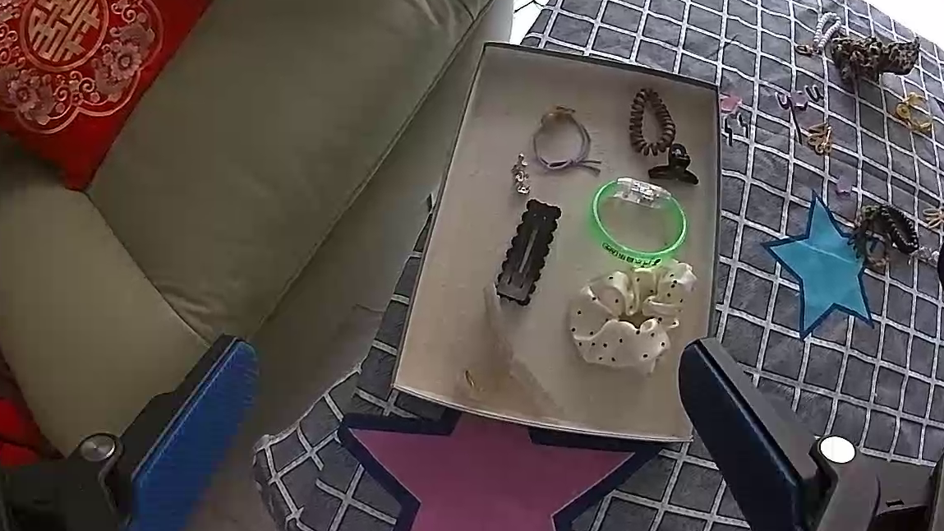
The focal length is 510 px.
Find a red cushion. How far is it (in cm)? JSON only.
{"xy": [57, 46], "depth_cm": 51.9}
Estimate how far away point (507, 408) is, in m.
0.323
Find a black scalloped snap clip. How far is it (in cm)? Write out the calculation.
Position in the image: (531, 242)
Edges: (509, 300), (546, 204)
Apparent size = √((546 - 509)² + (300 - 204)²) = 103 px
Physical size ≈ 7.9 cm
Distance from the camera = focal length · physical size / apparent size = 510 · 7.9 / 103 = 39.1 cm
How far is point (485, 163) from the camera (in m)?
0.410
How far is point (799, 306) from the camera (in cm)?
34.7
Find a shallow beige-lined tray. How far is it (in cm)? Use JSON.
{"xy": [453, 361], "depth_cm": 34.2}
